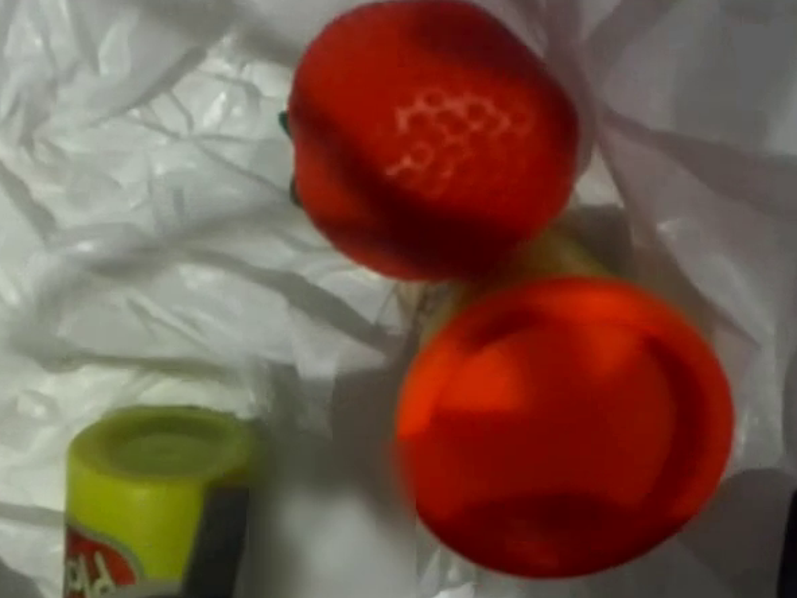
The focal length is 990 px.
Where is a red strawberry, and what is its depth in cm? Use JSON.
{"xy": [431, 115], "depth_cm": 14.1}
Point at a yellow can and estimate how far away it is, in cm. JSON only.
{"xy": [155, 455], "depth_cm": 18.8}
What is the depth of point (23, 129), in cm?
17.4
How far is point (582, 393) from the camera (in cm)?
15.0
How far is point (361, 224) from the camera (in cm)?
15.1
